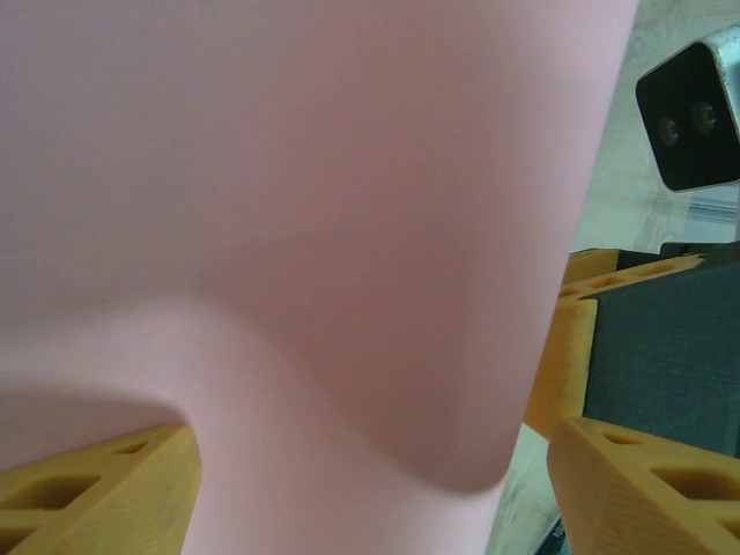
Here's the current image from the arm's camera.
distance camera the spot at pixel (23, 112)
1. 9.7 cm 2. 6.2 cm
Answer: 2.
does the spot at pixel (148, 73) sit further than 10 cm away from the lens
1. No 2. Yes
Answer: 1.
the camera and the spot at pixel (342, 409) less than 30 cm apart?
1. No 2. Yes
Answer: 2.
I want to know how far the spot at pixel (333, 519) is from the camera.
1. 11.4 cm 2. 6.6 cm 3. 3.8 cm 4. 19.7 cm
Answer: 1.
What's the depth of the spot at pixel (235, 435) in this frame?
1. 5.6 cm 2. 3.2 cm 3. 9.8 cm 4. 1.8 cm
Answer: 3.
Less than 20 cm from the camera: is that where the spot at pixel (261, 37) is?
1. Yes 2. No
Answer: 1.
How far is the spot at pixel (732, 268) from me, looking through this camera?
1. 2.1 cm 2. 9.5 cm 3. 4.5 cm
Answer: 2.
